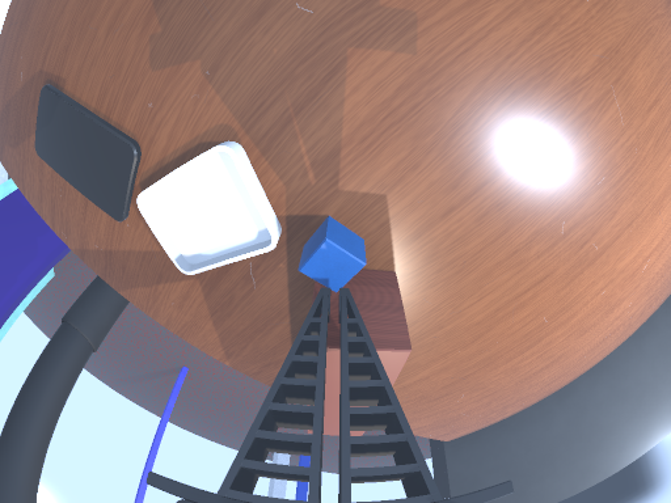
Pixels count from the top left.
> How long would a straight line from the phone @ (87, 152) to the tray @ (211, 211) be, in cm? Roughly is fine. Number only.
13
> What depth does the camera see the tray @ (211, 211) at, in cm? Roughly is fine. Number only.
17
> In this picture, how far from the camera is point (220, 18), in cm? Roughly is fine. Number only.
10
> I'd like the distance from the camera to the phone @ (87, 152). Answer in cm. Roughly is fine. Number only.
13
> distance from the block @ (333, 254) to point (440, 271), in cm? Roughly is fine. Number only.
9
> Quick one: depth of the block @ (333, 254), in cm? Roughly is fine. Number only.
15
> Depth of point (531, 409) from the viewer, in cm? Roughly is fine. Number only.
40
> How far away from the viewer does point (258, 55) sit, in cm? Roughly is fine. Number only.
11
